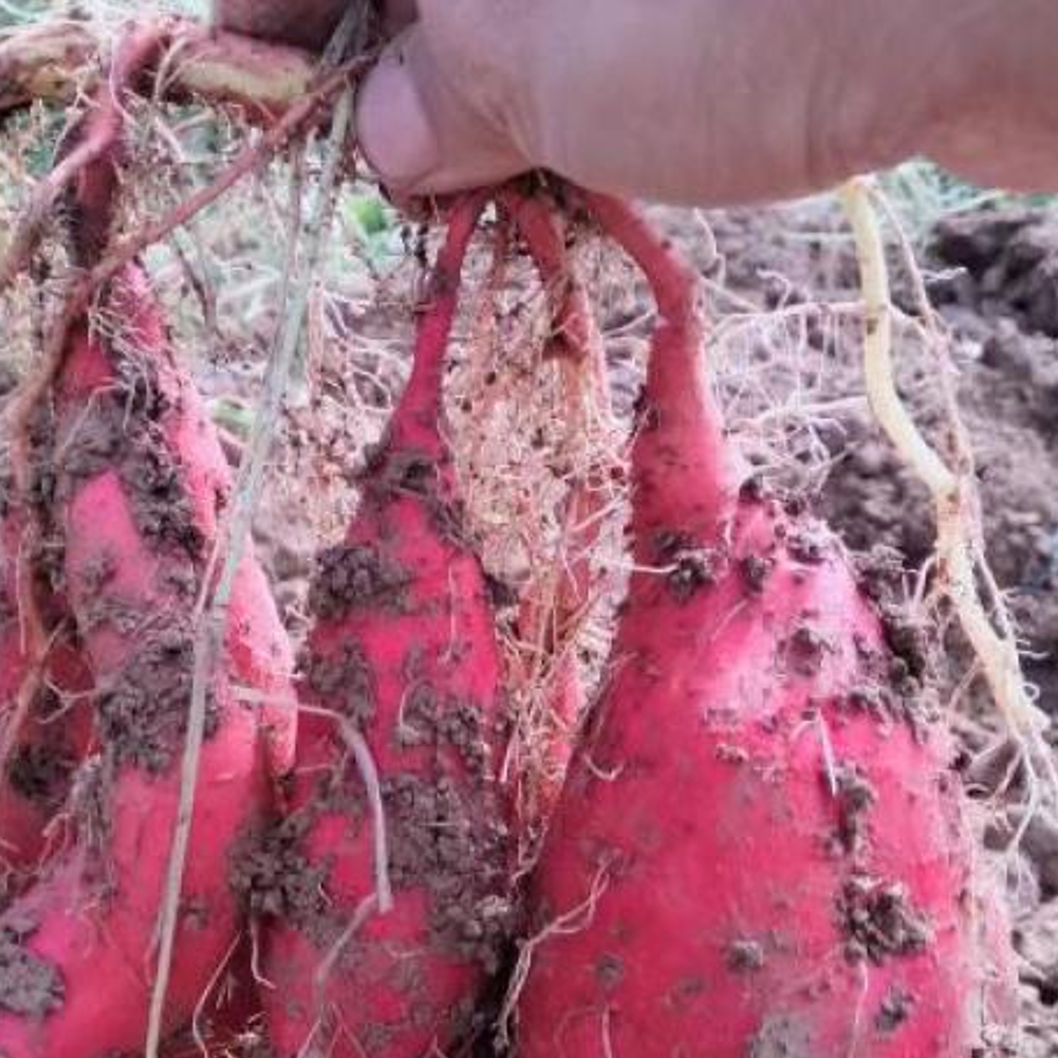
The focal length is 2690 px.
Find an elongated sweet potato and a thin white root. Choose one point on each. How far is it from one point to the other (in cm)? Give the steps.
Elongated sweet potato: at (745, 1008), depth ≈ 31.8 cm
Thin white root: at (945, 501), depth ≈ 36.9 cm
Offset across the image ≈ 7.1 cm
Depth offset = 36.9 - 31.8 = 5.1 cm
Distance = sqrt(offset across the image^2 + depth offset^2) = sqrt(7.1^2 + 5.1^2) = 8.7 cm
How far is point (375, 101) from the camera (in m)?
0.315
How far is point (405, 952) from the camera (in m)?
0.326
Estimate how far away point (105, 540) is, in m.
0.340
